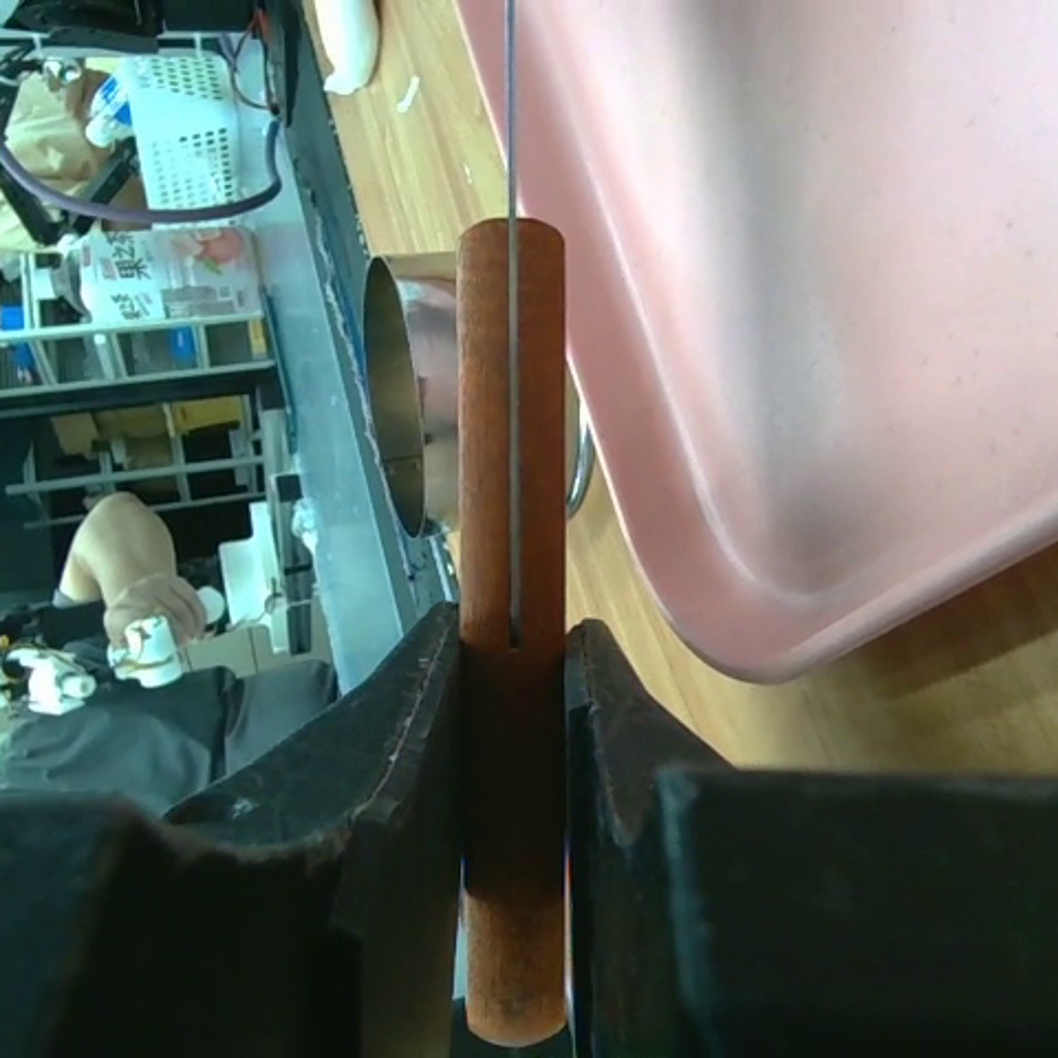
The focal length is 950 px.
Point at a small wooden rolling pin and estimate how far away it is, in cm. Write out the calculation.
Location: (510, 497)
Endpoints: (461, 633), (564, 632)
Span in the image = √((564 - 461)² + (633 - 632)²) = 103 px
Actual span ≈ 1.3 cm
Depth = focal length · actual span / span in the image = 950 · 1.3 / 103 = 12.0 cm
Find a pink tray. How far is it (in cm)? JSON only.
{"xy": [990, 243], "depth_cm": 9.3}
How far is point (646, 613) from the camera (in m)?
0.191
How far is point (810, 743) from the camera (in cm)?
14.1
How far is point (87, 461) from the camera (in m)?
4.499
